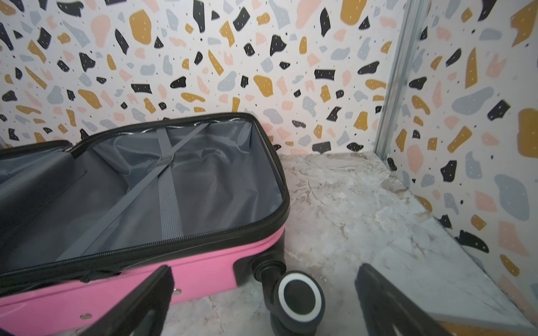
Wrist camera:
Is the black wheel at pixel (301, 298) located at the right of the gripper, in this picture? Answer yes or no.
Yes

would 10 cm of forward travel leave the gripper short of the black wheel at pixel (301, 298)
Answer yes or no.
No

